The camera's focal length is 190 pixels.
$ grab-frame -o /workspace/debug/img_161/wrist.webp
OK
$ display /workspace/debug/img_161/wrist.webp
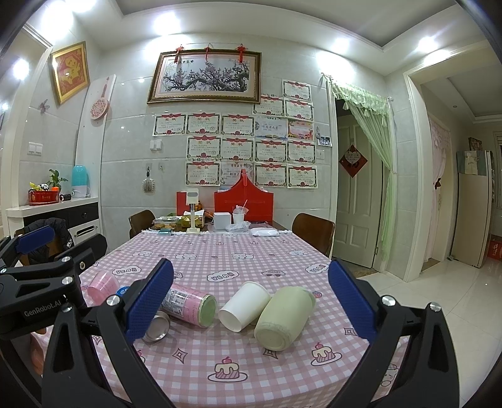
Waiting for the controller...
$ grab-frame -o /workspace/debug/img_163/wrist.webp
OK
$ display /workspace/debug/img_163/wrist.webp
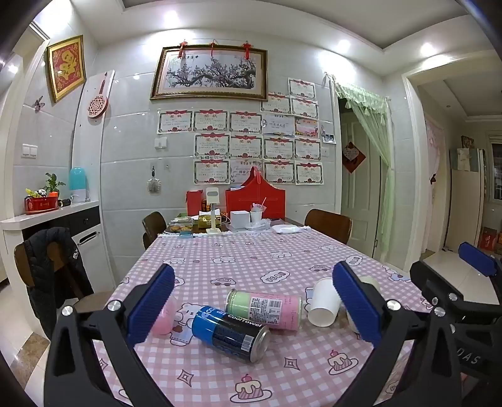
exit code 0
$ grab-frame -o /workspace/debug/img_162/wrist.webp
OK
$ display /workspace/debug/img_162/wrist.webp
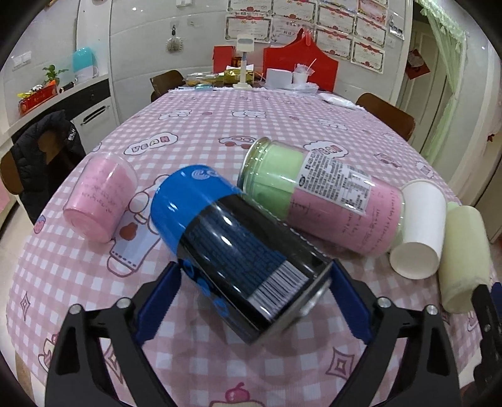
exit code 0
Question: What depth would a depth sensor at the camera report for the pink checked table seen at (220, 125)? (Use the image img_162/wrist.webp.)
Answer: Looks like 0.35 m.

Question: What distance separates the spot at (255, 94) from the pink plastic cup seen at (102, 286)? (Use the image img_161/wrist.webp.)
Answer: They're about 1.65 m apart.

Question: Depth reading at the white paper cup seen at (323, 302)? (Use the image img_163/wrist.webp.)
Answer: That's 0.31 m.

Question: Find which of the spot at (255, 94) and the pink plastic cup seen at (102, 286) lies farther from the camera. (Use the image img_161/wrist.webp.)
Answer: The spot at (255, 94), I'd say.

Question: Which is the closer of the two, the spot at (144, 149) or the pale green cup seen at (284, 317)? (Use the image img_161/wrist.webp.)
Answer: The pale green cup seen at (284, 317) is the nearer one.

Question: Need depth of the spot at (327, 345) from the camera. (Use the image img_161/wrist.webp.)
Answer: Approximately 0.25 m.

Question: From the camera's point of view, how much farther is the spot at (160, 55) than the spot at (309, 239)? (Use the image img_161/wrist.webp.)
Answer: It's 0.20 m farther away.

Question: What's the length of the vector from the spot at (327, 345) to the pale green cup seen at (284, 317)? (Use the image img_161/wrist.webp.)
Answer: My estimate is 0.11 m.

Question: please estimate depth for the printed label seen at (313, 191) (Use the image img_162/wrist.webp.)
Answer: That's 0.13 m.

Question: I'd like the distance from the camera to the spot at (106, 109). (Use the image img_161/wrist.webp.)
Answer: About 1.23 m from the camera.

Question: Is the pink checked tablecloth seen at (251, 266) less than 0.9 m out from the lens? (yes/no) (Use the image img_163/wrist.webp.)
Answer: yes

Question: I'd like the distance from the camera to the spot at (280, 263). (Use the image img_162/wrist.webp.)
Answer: The depth is 0.08 m.

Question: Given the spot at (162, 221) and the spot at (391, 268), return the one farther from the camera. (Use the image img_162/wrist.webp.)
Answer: The spot at (391, 268), by depth.

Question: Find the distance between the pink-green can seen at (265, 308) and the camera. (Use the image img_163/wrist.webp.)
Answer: Depth: 0.30 m.

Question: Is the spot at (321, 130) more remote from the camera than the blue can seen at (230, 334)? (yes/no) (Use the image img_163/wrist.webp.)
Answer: yes

